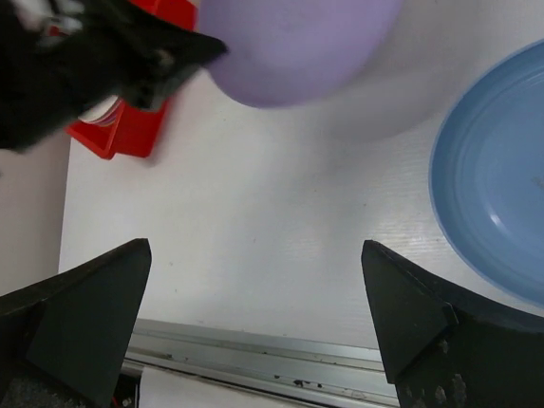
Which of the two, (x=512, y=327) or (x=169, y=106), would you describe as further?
(x=169, y=106)

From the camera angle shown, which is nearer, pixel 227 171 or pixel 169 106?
pixel 227 171

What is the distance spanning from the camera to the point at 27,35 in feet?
0.734

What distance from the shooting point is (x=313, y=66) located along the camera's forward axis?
307 millimetres

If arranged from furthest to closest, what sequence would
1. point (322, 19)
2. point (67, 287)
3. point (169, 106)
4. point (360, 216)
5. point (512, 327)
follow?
point (169, 106) → point (360, 216) → point (322, 19) → point (67, 287) → point (512, 327)

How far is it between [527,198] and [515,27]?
0.471 ft

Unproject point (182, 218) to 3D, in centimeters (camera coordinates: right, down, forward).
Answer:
(-13.0, 2.1, 54.1)

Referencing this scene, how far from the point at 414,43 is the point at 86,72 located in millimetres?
292

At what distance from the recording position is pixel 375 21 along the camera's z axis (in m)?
0.271

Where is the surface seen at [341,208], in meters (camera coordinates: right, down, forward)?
(0.071, 0.004, 0.382)

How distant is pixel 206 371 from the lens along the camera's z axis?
483 millimetres

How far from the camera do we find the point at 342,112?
396 mm

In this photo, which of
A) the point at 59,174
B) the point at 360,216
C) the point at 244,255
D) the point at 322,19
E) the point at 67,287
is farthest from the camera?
the point at 59,174

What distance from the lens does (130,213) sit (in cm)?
62.9

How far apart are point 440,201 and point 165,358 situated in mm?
442

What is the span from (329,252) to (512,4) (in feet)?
0.884

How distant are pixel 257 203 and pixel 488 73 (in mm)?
269

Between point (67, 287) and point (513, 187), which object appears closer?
point (67, 287)

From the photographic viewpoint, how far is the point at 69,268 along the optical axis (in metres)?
0.747

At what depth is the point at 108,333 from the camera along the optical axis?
4.38 inches

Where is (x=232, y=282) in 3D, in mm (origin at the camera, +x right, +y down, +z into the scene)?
(-50, 97, 464)

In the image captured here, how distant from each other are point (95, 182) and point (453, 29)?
654mm

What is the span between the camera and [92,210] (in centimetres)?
71.9
